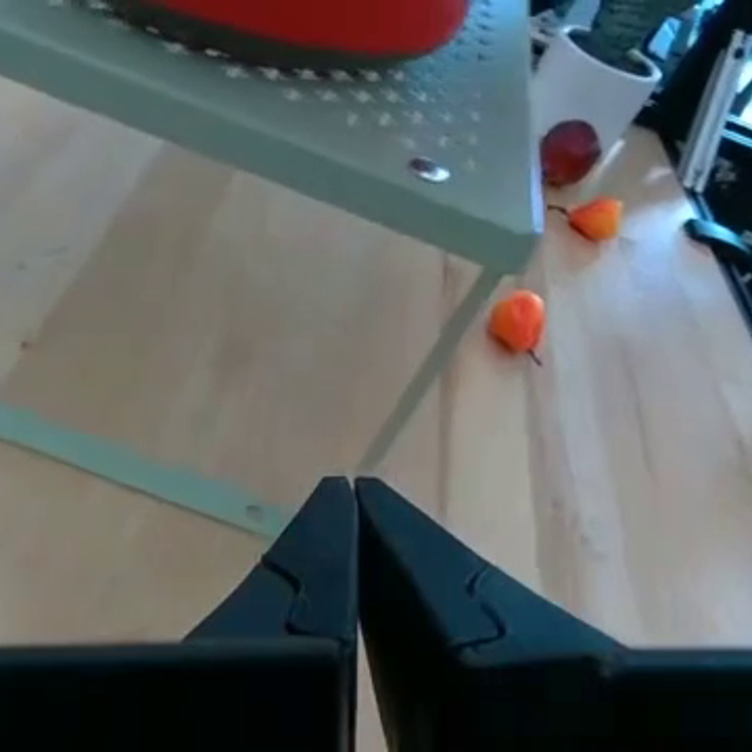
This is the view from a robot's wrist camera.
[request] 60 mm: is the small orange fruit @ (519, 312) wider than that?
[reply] no
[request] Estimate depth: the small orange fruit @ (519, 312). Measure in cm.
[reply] 36.9 cm
